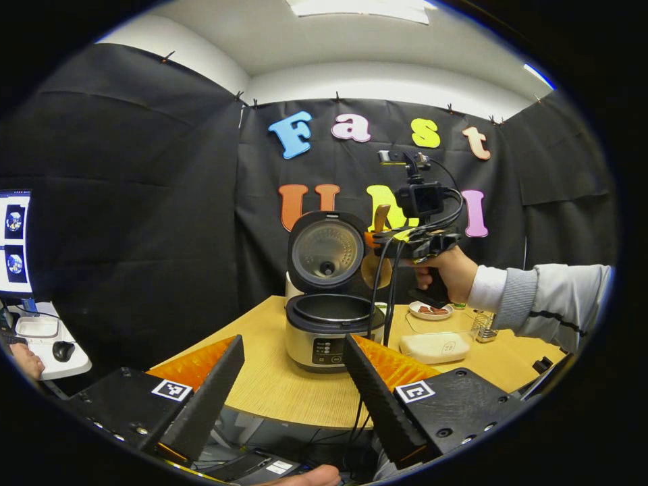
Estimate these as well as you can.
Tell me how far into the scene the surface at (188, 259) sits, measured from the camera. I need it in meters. I'd estimate 0.794 meters.
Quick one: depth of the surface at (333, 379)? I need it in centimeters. Around 36.2 centimeters.
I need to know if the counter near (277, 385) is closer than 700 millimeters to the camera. yes
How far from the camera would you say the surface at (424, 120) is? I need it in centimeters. It's 102.0 centimeters away.
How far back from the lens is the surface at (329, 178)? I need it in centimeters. The depth is 106.7 centimeters.
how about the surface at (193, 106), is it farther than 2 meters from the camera no
